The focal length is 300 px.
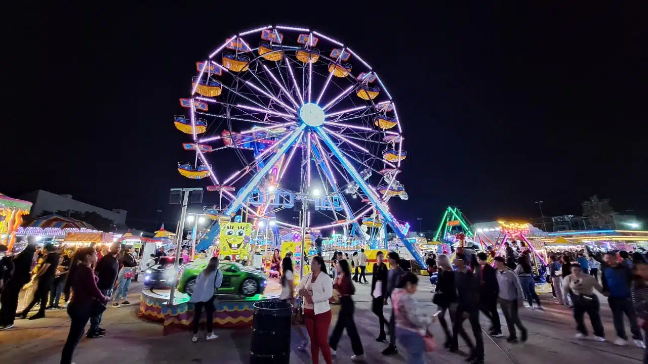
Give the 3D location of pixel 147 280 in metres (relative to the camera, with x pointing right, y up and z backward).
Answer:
(-6.28, -3.51, -10.53)

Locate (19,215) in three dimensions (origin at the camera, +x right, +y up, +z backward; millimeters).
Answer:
(-14943, -1655, -14539)

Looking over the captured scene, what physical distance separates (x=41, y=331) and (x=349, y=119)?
16.9 meters

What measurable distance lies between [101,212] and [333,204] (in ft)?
196

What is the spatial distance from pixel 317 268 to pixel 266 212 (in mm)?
20330

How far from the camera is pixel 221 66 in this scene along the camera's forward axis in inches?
640

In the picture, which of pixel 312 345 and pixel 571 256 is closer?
pixel 312 345

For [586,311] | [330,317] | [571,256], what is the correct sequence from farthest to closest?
[571,256]
[586,311]
[330,317]

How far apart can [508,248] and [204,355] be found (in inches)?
407

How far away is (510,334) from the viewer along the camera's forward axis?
19.2 feet

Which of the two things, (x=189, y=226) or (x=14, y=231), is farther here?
(x=189, y=226)

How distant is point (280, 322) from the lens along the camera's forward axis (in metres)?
3.97

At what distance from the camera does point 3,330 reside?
6.27 metres

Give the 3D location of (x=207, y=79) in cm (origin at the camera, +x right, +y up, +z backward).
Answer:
(-638, 560, -1617)

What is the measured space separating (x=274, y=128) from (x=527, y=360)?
15.9 metres

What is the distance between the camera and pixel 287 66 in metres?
18.5

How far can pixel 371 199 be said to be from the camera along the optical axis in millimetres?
19375

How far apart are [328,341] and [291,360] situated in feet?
2.69

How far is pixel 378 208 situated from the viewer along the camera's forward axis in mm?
19359

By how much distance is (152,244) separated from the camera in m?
18.5

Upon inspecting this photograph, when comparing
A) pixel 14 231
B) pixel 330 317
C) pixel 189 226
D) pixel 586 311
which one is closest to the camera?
pixel 330 317

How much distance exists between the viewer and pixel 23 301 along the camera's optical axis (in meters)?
9.44
